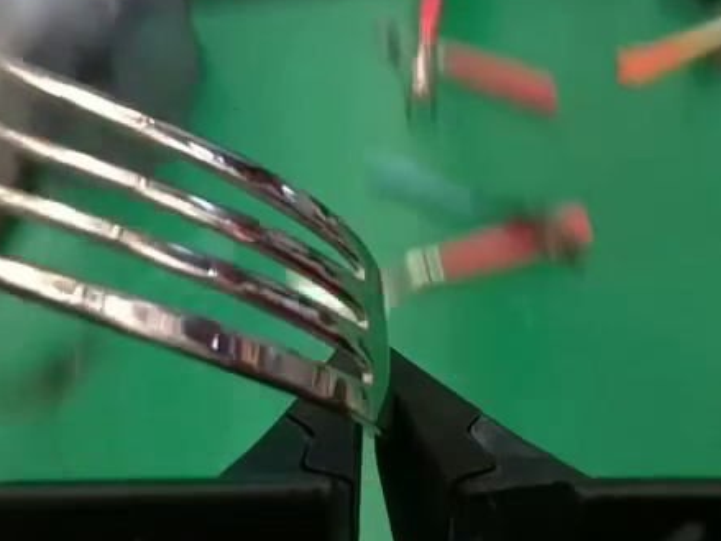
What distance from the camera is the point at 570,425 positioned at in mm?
282

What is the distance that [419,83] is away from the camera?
17.67 inches

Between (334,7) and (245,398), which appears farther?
(334,7)

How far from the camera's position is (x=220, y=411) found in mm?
316

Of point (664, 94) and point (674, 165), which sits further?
point (664, 94)

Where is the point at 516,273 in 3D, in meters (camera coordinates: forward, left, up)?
(0.336, -0.095, -0.002)

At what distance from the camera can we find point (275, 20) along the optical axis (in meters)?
0.540

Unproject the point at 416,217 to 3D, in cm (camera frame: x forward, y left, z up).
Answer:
(37.3, -3.8, 3.6)

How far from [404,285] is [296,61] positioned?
0.269m

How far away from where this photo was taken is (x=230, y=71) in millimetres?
506

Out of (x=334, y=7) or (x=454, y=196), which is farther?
(x=334, y=7)

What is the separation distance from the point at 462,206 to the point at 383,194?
0.187 ft

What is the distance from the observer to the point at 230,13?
0.561 m

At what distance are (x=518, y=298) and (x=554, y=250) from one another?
4.1 cm

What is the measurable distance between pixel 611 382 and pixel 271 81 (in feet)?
1.217

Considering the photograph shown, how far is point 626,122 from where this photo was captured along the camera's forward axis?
0.387 m

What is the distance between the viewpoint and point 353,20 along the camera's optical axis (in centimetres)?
51.4

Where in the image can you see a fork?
(181, 249)
